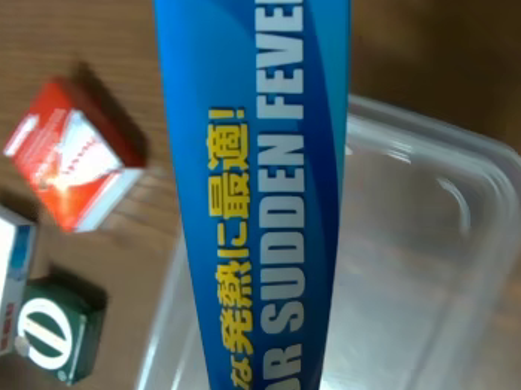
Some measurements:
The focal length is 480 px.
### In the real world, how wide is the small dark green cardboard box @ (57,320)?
6.6 cm

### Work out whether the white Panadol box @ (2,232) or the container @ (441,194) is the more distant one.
the white Panadol box

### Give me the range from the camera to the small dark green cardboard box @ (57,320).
36.2 cm

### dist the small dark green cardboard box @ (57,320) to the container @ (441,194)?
28.3 cm

